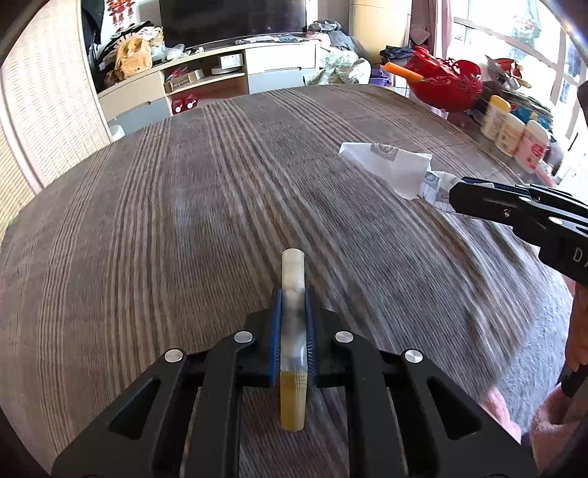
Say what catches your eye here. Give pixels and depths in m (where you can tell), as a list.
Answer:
- paper (390, 166): 0.116 m
- yellow cap (293, 401): 0.086 m
- red basket (448, 83): 0.304 m
- pink sleeve (551, 416)

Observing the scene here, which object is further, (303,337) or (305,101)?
(305,101)

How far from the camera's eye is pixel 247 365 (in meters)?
0.066

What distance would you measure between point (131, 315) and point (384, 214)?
201mm

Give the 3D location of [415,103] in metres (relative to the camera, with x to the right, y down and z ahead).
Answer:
(0.253, -0.282, 0.365)

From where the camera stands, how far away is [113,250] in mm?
149

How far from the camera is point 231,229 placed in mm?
161

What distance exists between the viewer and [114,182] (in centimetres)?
21.2

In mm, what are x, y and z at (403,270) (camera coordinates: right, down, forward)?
(72, 22, 137)

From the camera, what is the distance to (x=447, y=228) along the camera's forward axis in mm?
159

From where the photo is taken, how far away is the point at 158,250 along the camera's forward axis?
149 millimetres

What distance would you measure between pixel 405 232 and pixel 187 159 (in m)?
0.232

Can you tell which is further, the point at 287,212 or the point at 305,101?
the point at 305,101

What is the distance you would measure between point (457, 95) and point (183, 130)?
53.7 cm

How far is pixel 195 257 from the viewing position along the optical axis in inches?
5.73

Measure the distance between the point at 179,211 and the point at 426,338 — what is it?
0.205 m

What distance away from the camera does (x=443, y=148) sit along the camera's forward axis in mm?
250

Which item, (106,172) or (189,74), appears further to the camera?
(189,74)
